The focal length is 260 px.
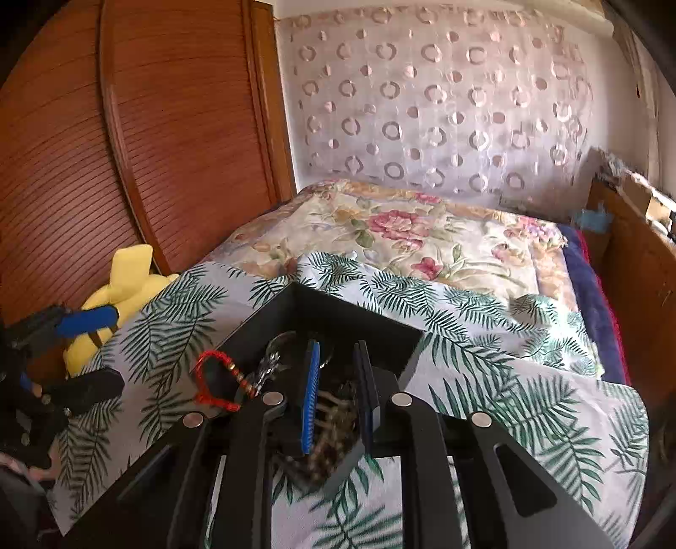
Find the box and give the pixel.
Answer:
(262, 330)

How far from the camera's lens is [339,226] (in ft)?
3.336

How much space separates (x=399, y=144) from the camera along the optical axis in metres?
1.688

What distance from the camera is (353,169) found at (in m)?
1.975

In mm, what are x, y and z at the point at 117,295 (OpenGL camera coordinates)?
(-523, -27, -457)

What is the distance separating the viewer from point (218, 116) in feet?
2.692

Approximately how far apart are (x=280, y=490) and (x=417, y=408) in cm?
14.6

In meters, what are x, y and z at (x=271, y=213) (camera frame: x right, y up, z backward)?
(-0.296, 0.323, -1.123)

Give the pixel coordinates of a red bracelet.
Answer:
[216,380]

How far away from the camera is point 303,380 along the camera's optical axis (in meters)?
0.091

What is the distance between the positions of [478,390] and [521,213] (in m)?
1.942

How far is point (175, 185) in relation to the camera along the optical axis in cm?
76.4

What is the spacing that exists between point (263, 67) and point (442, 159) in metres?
1.338

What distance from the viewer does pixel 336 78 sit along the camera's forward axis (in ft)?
4.984

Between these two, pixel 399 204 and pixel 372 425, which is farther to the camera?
pixel 399 204

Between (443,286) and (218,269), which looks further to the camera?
(443,286)

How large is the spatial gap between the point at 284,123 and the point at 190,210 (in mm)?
1480

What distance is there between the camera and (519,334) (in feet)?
1.577

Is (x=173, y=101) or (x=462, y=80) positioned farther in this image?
(x=462, y=80)
